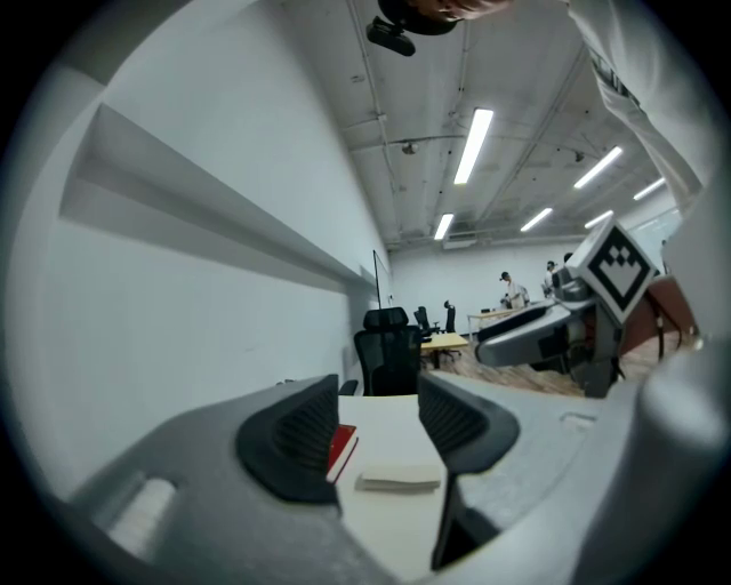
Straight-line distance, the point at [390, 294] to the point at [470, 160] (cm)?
200 cm
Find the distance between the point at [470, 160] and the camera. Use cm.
156 cm
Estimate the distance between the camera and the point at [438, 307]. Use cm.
421 cm
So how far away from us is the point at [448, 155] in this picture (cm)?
195 cm
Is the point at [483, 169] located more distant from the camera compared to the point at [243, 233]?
yep
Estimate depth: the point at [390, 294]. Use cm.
241 cm
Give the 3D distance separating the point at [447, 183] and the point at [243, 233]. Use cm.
312 cm
